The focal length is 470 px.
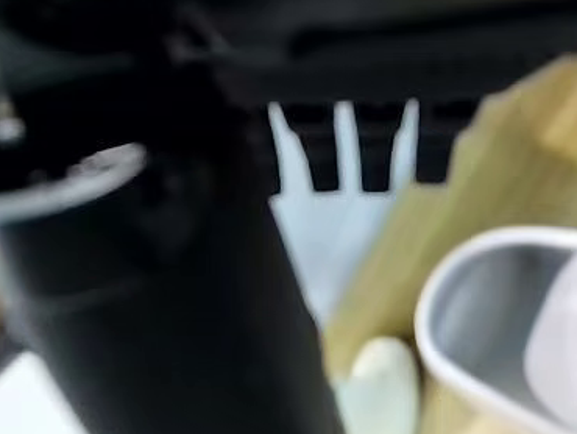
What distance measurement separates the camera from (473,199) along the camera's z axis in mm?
339

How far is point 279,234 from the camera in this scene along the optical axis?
72mm

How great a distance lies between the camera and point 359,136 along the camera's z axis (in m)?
0.130

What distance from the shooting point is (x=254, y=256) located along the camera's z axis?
0.216 ft

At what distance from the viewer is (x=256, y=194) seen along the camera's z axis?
0.066 m

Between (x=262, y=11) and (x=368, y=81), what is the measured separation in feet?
0.062

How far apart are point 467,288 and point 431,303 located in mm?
19

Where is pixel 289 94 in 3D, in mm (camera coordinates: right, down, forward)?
(0, -17, 66)

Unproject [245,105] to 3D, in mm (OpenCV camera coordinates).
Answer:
(-6, -16, 67)

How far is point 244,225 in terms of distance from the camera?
0.064m

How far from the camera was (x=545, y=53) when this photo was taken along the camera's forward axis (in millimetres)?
54

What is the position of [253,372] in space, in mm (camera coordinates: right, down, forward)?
(-5, 22, 69)

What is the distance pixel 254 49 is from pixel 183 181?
1.8cm

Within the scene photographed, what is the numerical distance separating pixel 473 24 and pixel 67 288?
0.055 m

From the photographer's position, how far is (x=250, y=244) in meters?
0.065

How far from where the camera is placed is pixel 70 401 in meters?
0.070
